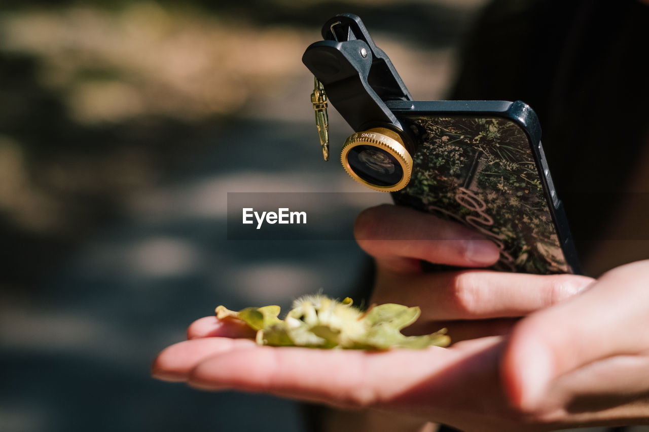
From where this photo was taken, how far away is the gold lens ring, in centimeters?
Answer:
31.1
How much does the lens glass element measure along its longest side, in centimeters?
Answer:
2.2
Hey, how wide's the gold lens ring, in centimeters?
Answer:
2.7
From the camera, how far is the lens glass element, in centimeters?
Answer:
32.9
